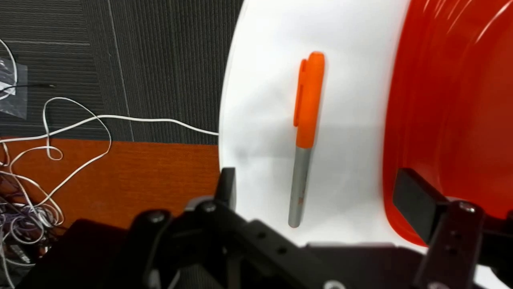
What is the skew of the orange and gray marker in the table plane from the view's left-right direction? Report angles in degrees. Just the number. 88
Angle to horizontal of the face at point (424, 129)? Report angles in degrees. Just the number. 4
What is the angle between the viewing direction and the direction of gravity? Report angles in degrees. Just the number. 27
